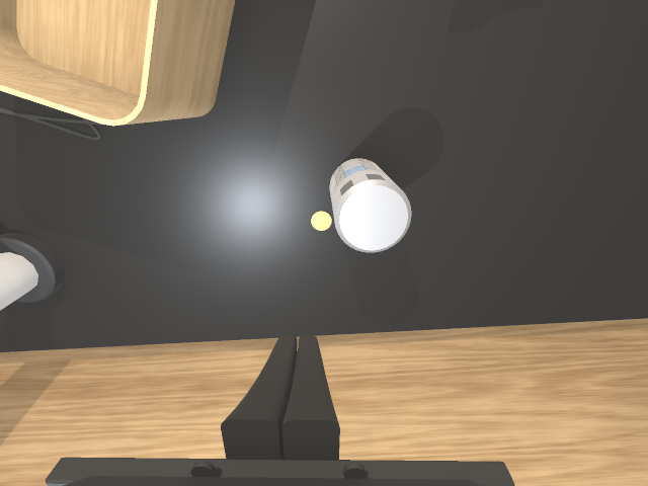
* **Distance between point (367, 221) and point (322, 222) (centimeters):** 13
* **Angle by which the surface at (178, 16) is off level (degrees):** 90
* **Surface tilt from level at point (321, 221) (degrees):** 0
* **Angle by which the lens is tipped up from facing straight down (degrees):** 23
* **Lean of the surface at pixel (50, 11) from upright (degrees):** 90
